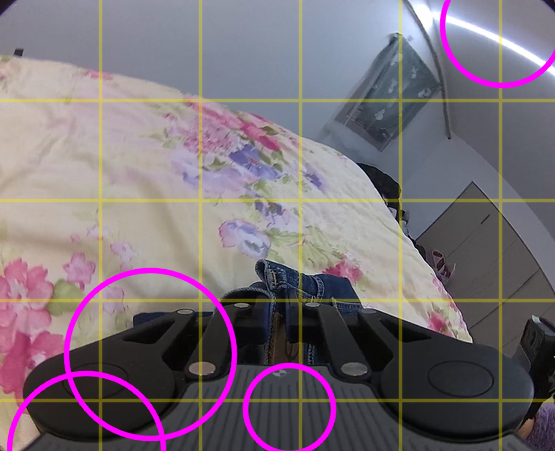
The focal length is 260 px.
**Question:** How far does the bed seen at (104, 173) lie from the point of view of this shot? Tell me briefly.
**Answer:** It's 26.5 centimeters away.

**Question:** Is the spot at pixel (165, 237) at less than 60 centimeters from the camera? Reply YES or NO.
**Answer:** YES.

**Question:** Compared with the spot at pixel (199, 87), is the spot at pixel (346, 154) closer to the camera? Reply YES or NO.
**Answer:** NO.

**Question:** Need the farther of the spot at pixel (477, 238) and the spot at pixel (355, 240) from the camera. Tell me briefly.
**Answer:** That would be the spot at pixel (477, 238).

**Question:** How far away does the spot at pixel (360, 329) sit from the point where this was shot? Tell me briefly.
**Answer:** Somewhere near 8.8 centimeters.

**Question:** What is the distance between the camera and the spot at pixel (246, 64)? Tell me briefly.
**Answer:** I'd estimate 143.9 centimeters.

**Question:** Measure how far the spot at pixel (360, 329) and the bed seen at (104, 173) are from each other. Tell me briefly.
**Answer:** Roughly 32.3 centimeters in a straight line.

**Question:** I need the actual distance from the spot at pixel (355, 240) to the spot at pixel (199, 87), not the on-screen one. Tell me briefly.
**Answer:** Just about 150.7 centimeters.

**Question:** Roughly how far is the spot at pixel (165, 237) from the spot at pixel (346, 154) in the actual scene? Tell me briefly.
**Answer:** Just about 241.0 centimeters.

